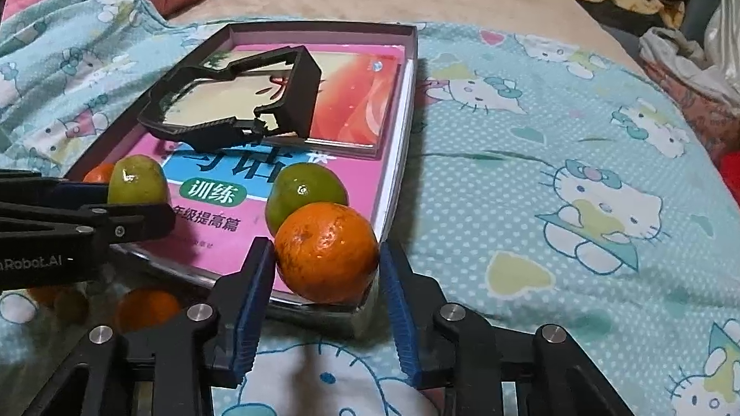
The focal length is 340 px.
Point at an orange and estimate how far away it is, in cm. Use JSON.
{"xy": [325, 245], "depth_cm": 10.8}
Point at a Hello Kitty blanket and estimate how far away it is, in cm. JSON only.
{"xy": [559, 193], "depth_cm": 18.4}
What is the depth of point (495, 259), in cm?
15.6
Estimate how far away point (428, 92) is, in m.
0.292
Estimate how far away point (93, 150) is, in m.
0.224
